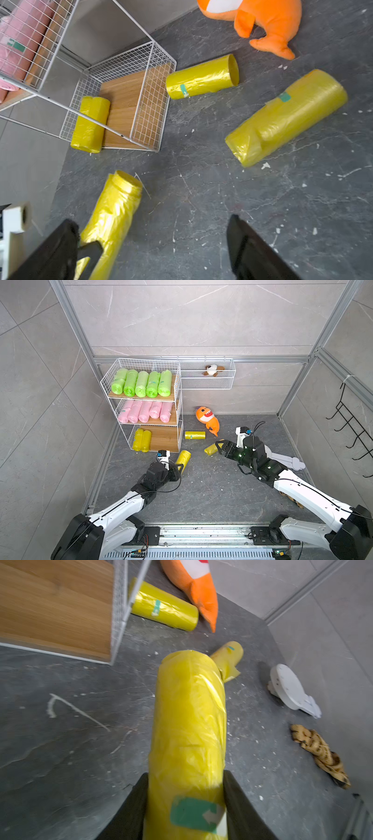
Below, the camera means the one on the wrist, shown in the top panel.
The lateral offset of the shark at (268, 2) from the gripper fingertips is 16.6 cm right.
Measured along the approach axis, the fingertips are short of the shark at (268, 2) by 28.6 cm.
